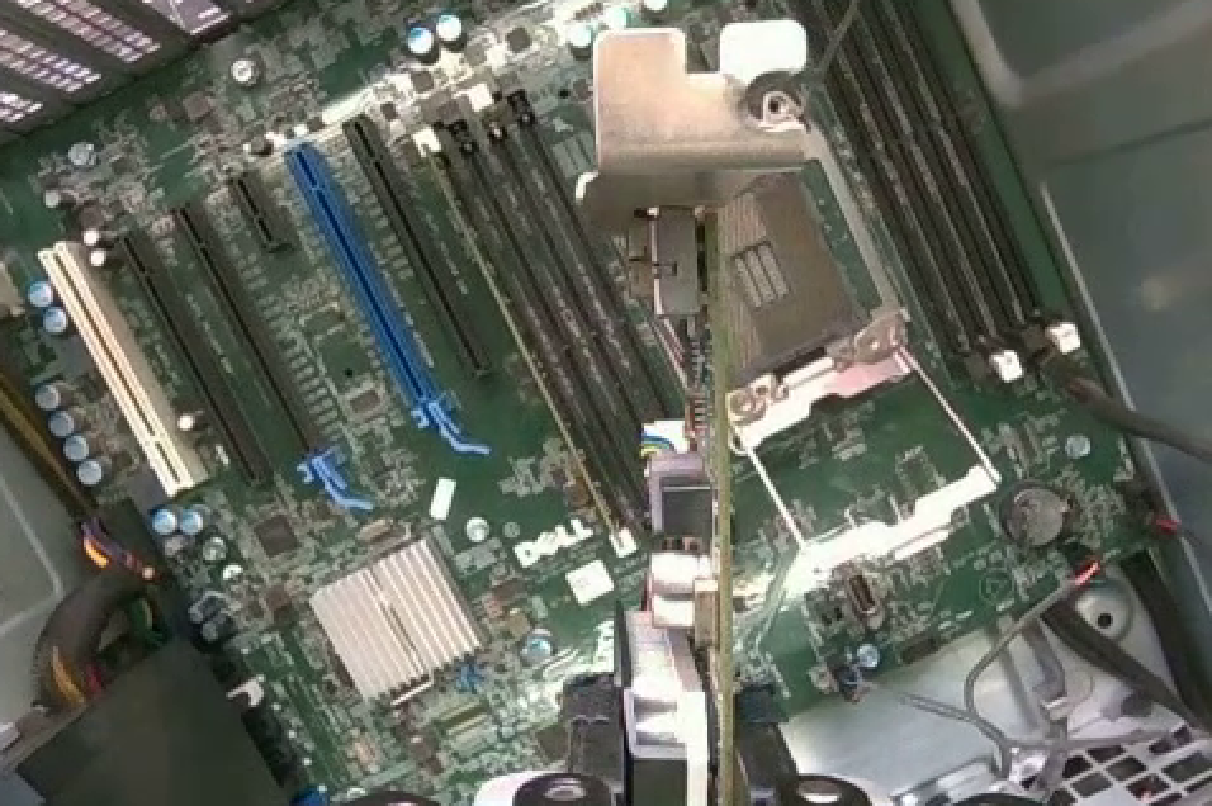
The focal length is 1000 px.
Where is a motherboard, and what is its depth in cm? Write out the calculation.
Position in the image: (328, 330)
Edge pixels: (159, 551), (981, 99)
Span in the image = √((981 − 159)² + (551 − 99)²) = 938 px
Physical span ≈ 30.7 cm
Depth = focal length × physical span ÷ span in the image = 1000 × 30.7 ÷ 938 = 32.7 cm
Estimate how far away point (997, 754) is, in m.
0.360
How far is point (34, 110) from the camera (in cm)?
30.3
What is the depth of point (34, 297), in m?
0.317
